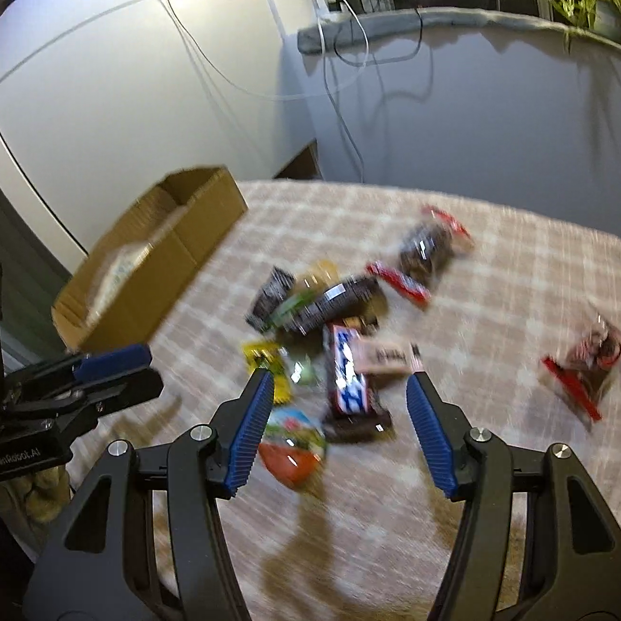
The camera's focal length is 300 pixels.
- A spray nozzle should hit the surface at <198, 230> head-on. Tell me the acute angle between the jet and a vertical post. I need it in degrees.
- approximately 85 deg
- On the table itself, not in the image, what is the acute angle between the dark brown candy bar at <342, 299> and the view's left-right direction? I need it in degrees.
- approximately 31 deg
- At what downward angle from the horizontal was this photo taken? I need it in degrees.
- approximately 51 deg
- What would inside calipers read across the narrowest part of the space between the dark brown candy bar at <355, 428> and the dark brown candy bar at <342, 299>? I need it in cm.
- approximately 5.4 cm
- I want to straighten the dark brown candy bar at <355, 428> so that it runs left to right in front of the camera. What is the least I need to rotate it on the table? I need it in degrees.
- approximately 4 deg
